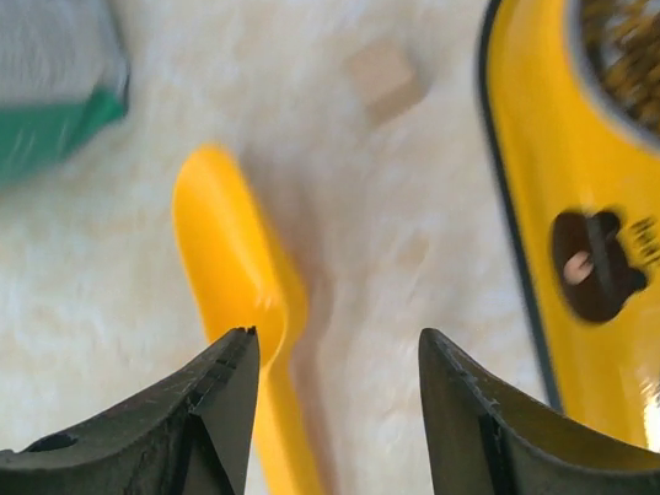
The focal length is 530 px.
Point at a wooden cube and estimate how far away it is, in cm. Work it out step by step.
Pixel: (386, 82)
Opposite edges: (366, 46), (402, 111)
Apparent span = √((402 - 366)² + (111 - 46)²) = 74 px
Real span ≈ 3.9 cm
Distance from the camera = focal length · real span / apparent span = 530 · 3.9 / 74 = 27.9 cm
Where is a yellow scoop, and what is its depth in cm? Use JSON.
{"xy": [246, 283], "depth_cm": 28.2}
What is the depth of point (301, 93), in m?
0.318
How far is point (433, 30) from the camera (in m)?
0.297
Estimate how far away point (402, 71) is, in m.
0.270
